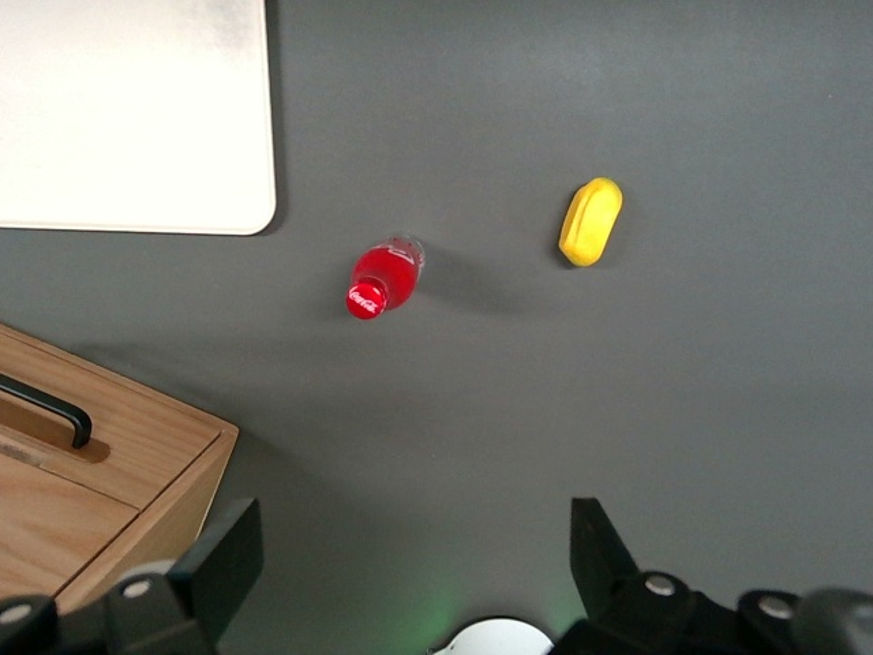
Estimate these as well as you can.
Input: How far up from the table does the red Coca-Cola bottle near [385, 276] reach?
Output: 183 mm
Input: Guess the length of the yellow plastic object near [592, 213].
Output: 81 mm
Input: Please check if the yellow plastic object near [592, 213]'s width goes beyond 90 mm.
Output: no
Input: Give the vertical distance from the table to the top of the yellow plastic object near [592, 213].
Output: 45 mm
